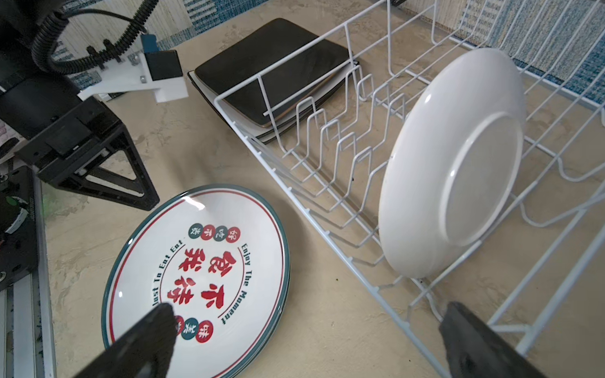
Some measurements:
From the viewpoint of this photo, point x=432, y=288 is eleven inches away.
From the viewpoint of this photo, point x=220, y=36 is twenty-four inches away.
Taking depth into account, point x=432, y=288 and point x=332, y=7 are twenty-two inches apart.
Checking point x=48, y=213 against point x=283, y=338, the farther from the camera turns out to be point x=48, y=213.
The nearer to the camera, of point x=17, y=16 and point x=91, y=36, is point x=17, y=16.
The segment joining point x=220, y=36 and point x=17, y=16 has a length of eighteen inches.
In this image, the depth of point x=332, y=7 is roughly twenty-three inches.
